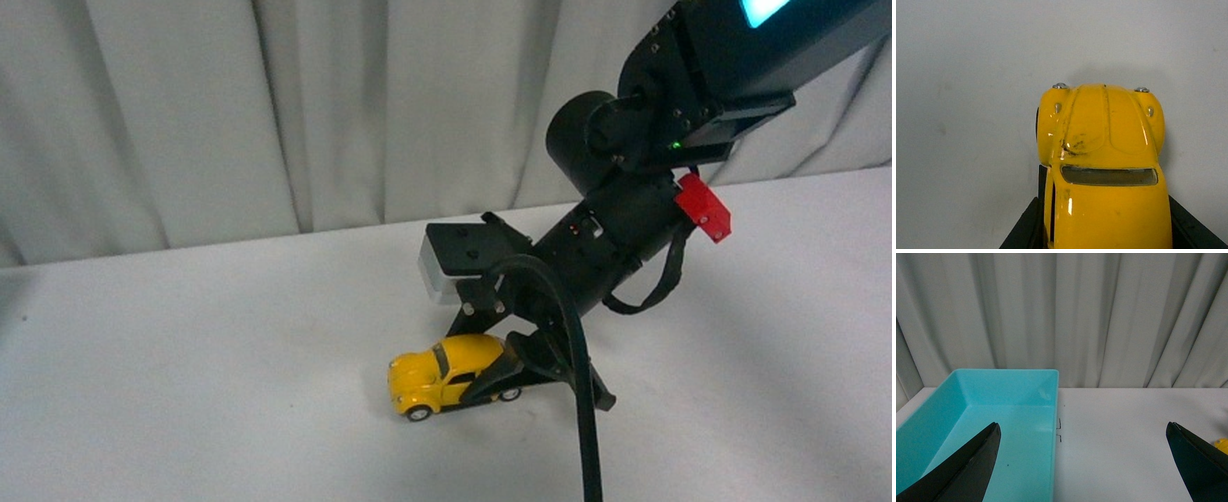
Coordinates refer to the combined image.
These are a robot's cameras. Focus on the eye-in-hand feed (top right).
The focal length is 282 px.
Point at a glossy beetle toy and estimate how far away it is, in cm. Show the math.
Location: (1107, 178)
Edge pixels: (1045, 194), (1167, 193)
Span in pixels = √((1167 - 1045)² + (194 - 193)²) = 122 px
Real span ≈ 3.6 cm
Distance from the camera = focal length × real span / span in pixels = 282 × 3.6 / 122 = 8.3 cm
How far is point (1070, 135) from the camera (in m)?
0.091
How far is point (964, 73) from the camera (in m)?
0.135
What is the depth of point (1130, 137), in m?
0.092
